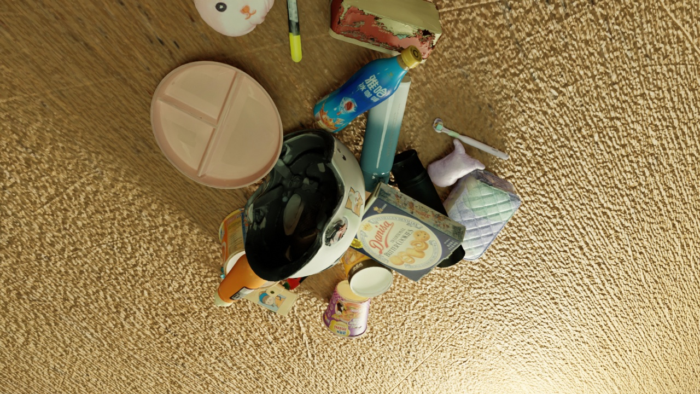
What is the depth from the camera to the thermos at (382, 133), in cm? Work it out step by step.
Edge pixels: (406, 75), (383, 182)
Real span across the line of sight: about 19.8 cm
Span in the image = sqrt((406 - 383)^2 + (182 - 75)^2) = 109 px
Focal length: about 500 px
Depth = focal length * real span / span in the image = 500 * 19.8 / 109 = 90.8 cm
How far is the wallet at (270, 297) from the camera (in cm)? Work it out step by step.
Edge pixels: (247, 295), (287, 313)
Real span across the line of sight: about 10.2 cm
Span in the image = sqrt((287 - 247)^2 + (313 - 295)^2) = 44 px
Depth = focal length * real span / span in the image = 500 * 10.2 / 44 = 115.9 cm
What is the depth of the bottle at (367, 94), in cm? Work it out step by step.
Edge pixels: (318, 124), (418, 49)
Real span across the line of sight: about 20.4 cm
Span in the image = sqrt((418 - 318)^2 + (124 - 49)^2) = 125 px
Depth = focal length * real span / span in the image = 500 * 20.4 / 125 = 81.6 cm
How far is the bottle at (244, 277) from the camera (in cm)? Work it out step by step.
Edge pixels: (215, 303), (253, 271)
Real span across the line of sight: about 9.5 cm
Span in the image = sqrt((253 - 215)^2 + (303 - 271)^2) = 50 px
Depth = focal length * real span / span in the image = 500 * 9.5 / 50 = 95.0 cm
